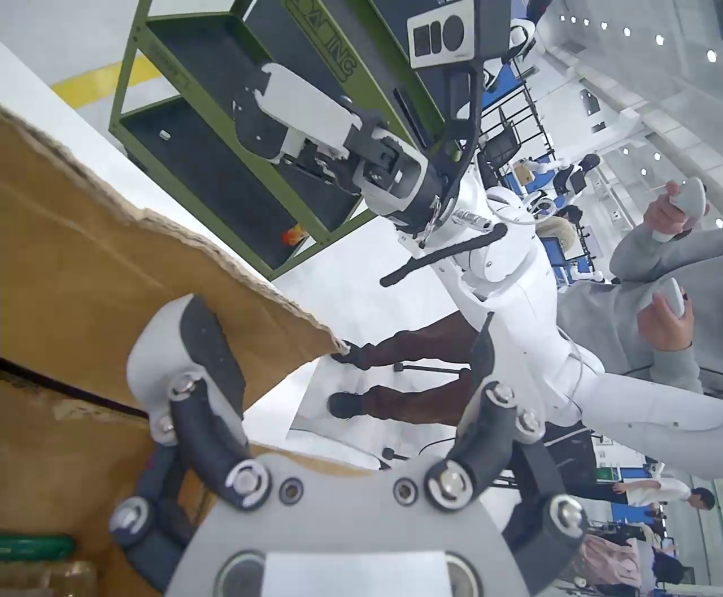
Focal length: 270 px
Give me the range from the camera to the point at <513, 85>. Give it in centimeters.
Close to 326.2 centimeters.

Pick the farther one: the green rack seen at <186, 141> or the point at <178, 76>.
the green rack seen at <186, 141>

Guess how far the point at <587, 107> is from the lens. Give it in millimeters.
Its depth is about 4301 millimeters.

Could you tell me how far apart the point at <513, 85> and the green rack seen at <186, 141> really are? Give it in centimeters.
417.9 centimeters

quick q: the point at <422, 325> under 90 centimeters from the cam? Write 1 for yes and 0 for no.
0

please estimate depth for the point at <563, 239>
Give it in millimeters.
That's 2594 millimeters.

